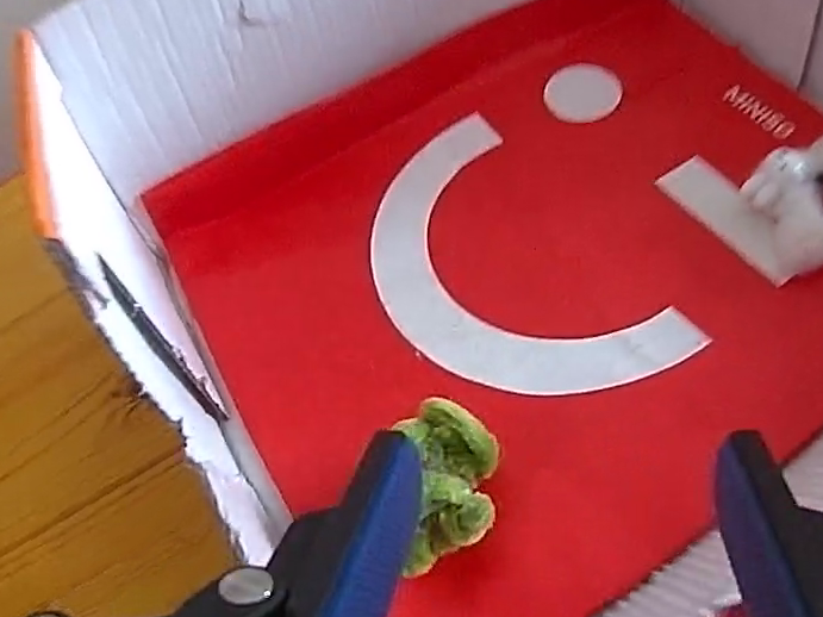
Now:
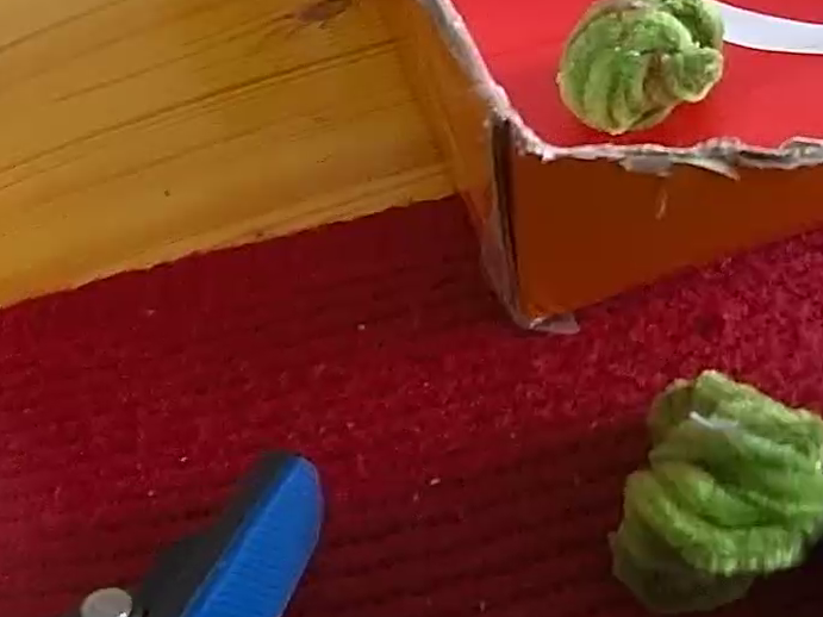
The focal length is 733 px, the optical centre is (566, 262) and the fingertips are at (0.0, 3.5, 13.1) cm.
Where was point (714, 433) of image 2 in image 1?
out of view
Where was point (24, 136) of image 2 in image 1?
out of view
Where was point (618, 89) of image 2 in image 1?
[409, 549]
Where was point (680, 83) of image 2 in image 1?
[460, 531]
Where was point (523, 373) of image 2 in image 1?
out of view
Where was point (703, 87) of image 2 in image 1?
[481, 529]
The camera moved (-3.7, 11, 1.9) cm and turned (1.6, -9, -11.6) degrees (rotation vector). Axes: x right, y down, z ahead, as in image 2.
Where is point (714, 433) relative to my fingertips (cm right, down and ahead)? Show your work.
Same point in image 1: out of view, so can't triangulate
Depth ≈ 10.3 cm
Right of the camera ≈ 2.2 cm
Down from the camera ≈ 2.5 cm
From the fingertips = (right, down, depth) - fingertips = (2.2, 2.5, 10.3) - (0.0, 3.5, 13.1) = (2.2, -1.0, -2.8) cm
Between the fingers? maybe
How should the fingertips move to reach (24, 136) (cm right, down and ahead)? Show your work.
Same point in image 1: out of view, so can't triangulate
Depth ≈ 19.9 cm
Right of the camera ≈ -18.7 cm
Down from the camera ≈ -4.3 cm
From the fingertips = (right, down, depth) - fingertips = (-18.7, -4.3, 19.9) - (0.0, 3.5, 13.1) = (-18.7, -7.8, 6.8) cm
Between the fingers? no
